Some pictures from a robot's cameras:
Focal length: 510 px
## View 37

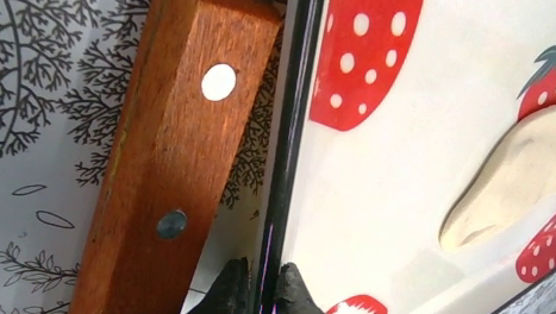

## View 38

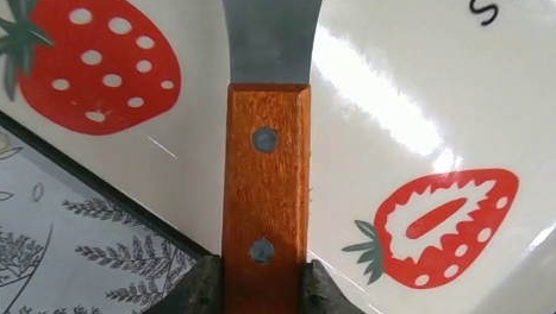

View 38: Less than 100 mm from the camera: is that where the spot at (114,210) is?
no
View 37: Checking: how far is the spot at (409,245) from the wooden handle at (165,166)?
141 mm
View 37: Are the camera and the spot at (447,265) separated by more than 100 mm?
yes
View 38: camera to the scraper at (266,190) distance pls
It's 136 mm away.
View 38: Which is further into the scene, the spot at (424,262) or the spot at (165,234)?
The spot at (424,262) is deeper.
